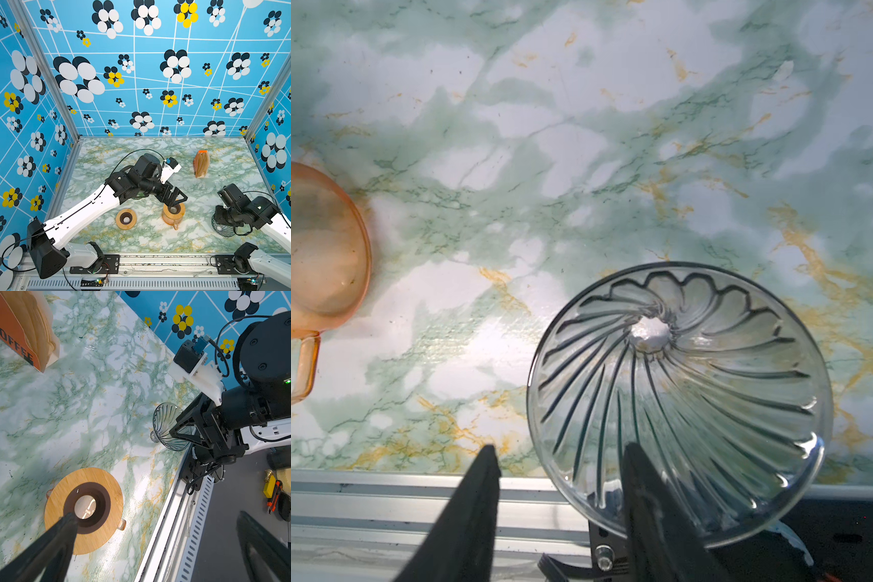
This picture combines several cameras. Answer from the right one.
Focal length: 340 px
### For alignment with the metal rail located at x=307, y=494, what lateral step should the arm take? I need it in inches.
Left 7.9 inches.

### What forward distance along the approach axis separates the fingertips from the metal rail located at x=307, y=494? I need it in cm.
10.8 centimetres.

